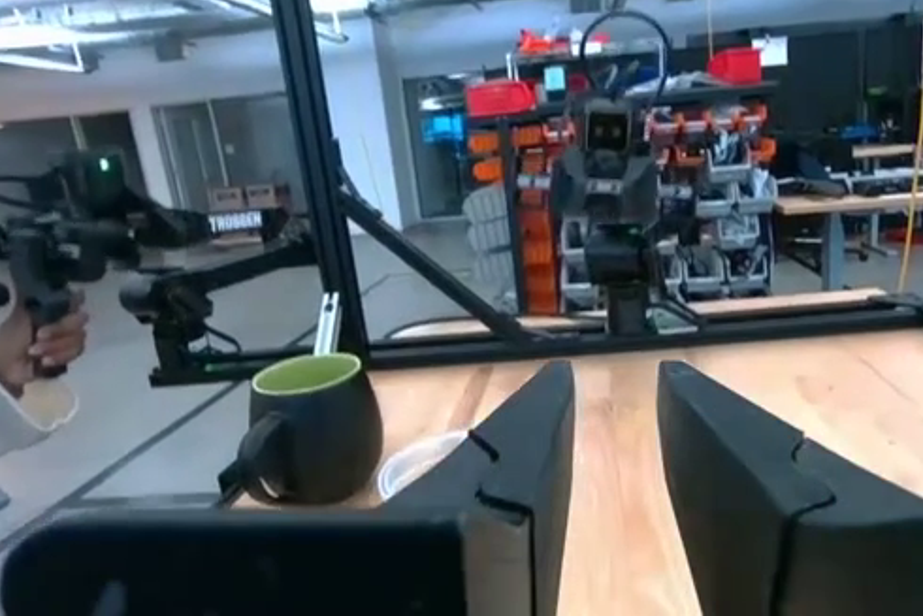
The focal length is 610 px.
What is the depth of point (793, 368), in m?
0.66
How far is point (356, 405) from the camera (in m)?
0.48
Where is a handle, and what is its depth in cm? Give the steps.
Pixel: (262, 454)
Opposite edges: (238, 455), (287, 458)
Apparent size = √((287 − 238)² + (458 − 455)²) = 49 px
True size ≈ 3.3 cm
Distance = focal length × true size / apparent size = 610 × 3.3 / 49 = 41.1 cm
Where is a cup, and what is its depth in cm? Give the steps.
Pixel: (309, 453)
Opposite edges: (249, 429), (381, 429)
Apparent size = 381 − 249 = 132 px
True size ≈ 10.3 cm
Distance = focal length × true size / apparent size = 610 × 10.3 / 132 = 47.6 cm
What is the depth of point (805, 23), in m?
4.61
